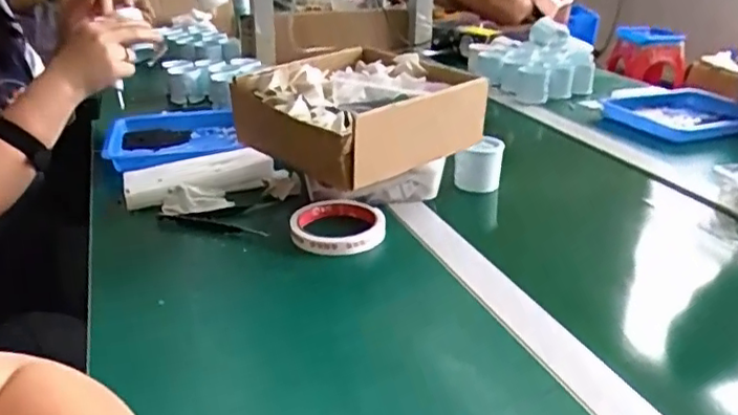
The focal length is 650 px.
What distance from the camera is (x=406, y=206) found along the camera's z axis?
2.316ft

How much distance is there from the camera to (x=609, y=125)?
3.345 feet

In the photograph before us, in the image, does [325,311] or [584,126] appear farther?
[584,126]

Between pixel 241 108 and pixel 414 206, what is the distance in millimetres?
211

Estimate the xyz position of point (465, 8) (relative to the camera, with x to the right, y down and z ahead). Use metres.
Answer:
(0.251, -0.515, 1.674)

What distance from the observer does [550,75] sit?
3.555 feet

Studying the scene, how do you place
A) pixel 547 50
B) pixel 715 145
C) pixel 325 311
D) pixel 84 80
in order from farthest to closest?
1. pixel 547 50
2. pixel 715 145
3. pixel 84 80
4. pixel 325 311

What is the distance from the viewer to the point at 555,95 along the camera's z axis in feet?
3.595

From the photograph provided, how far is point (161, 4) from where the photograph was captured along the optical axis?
1.548 meters

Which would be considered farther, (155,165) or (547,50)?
(547,50)

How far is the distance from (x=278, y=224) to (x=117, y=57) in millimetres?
312

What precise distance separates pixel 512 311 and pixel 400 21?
1.006m

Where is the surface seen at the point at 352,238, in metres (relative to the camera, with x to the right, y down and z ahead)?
(-0.015, 0.029, 0.599)

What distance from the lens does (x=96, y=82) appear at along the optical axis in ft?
2.424

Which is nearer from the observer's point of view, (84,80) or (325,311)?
(325,311)

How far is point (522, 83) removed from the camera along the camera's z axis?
1.085 metres

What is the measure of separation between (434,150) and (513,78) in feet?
1.882

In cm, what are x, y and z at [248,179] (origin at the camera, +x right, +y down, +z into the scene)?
(-13.3, -3.1, 71.7)

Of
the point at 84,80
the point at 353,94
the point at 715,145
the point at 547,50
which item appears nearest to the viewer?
the point at 353,94

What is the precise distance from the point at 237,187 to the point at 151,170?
10.4 cm

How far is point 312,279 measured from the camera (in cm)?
56.4

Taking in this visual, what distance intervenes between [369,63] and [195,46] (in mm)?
682

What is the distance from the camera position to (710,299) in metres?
1.157
